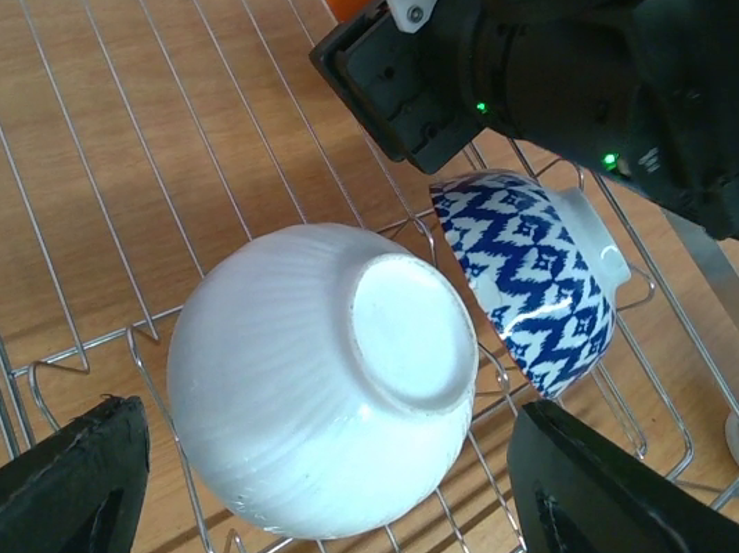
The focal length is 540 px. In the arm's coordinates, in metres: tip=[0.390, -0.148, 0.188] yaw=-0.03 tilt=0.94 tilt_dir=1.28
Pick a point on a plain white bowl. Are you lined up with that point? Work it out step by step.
Plain white bowl: at (323, 373)
Where the gripper would land if it went straight down: (243, 454)
Gap right in the image ≈ 0.018 m
Gap up in the image ≈ 0.022 m
Image right, in the arm's axes = (cos(yaw), sin(yaw)) = (cos(-0.03), sin(-0.03)) = (1.000, -0.030)
Image up, in the arm's axes = (-sin(yaw), cos(yaw)) = (0.030, 1.000)
Move = gap right × image right + gap up × image up = 0.018 × (1.000, -0.030) + 0.022 × (0.030, 1.000) = (0.019, 0.021) m
New position = tip + move = (0.390, -0.148) + (0.019, 0.021) = (0.409, -0.127) m
Length of the move = √(0.019² + 0.021²) = 0.028 m
Lined up (within 0.02 m)? 0.028 ≥ 0.02, so no
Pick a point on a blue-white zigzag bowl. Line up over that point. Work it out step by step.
Blue-white zigzag bowl: at (530, 270)
Where the gripper would land if it went straight down: (243, 454)
Gap right in the image ≈ 0.106 m
Gap up in the image ≈ 0.070 m
Image right, in the arm's axes = (cos(yaw), sin(yaw)) = (cos(-0.03), sin(-0.03)) = (1.000, -0.030)
Image up, in the arm's axes = (-sin(yaw), cos(yaw)) = (0.030, 1.000)
Move = gap right × image right + gap up × image up = 0.106 × (1.000, -0.030) + 0.070 × (0.030, 1.000) = (0.108, 0.067) m
New position = tip + move = (0.390, -0.148) + (0.108, 0.067) = (0.498, -0.081) m
Length of the move = √(0.108² + 0.067²) = 0.127 m
Lined up before moving (within 0.02 m)? 0.127 ≥ 0.02, so no
